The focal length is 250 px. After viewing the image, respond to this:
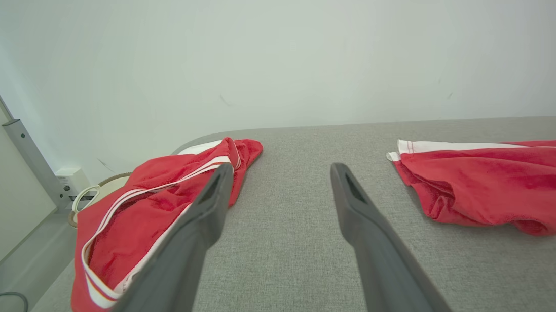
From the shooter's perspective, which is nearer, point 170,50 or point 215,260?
point 215,260

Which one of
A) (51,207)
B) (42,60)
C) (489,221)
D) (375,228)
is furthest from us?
(51,207)

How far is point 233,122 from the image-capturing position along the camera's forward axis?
65.4 cm

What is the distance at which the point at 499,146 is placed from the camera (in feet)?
0.949

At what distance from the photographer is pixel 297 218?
255mm

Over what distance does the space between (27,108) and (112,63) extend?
1.184 feet

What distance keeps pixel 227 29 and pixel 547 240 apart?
606 mm

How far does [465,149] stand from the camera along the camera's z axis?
28.1 cm

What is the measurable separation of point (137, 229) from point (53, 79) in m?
0.711

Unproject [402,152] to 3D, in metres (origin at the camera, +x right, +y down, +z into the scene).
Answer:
(0.154, -0.004, 0.306)

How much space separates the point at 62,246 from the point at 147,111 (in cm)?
48.2

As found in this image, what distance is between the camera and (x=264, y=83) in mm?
597

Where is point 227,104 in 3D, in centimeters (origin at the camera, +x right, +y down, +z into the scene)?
(-12.9, -13.3, 63.3)

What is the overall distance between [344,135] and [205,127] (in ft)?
1.334

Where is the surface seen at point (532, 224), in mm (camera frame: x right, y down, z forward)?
(216, 59, 202)

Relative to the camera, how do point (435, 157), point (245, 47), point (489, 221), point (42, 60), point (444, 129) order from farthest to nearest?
1. point (42, 60)
2. point (245, 47)
3. point (444, 129)
4. point (435, 157)
5. point (489, 221)

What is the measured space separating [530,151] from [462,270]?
0.158 m

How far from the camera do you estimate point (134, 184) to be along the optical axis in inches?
10.16

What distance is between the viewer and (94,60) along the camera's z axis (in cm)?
61.4

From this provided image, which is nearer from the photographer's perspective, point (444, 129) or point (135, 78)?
point (444, 129)

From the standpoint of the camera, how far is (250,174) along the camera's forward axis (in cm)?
33.4

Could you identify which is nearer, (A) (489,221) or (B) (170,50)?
(A) (489,221)

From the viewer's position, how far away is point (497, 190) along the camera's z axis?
21.7cm
